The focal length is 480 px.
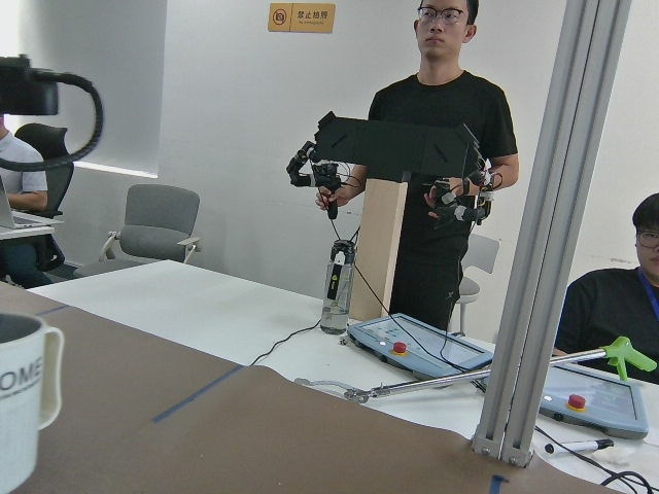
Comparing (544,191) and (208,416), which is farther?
(208,416)

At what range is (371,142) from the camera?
1.252 m

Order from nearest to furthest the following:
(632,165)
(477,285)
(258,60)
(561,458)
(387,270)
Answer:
(561,458), (387,270), (477,285), (632,165), (258,60)

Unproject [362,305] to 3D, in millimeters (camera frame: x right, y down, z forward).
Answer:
(90, 167, 1327)

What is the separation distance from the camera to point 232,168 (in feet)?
9.620

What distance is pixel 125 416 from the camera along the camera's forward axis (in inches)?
23.53

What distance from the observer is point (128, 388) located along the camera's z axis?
2.163ft

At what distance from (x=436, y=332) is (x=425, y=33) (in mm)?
1033

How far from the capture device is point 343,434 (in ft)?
2.006

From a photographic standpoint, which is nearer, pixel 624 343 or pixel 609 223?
pixel 624 343

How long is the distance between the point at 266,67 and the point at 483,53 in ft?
3.931

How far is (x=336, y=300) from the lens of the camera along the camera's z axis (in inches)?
46.66

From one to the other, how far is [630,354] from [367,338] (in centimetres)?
60.3

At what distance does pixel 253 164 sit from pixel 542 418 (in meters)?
2.298

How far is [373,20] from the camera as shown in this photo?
8.205 ft

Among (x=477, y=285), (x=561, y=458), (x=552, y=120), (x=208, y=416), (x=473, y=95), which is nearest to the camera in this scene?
(x=552, y=120)

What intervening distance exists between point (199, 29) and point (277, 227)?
1.287 m

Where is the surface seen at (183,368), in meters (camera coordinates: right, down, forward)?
(-0.226, 0.190, 0.733)

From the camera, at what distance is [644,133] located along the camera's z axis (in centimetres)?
215.0

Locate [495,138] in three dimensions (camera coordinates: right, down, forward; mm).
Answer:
(547, -355, 1580)

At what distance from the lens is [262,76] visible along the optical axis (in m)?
2.768

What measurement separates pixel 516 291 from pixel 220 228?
264.5 cm

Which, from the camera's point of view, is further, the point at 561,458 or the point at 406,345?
the point at 406,345
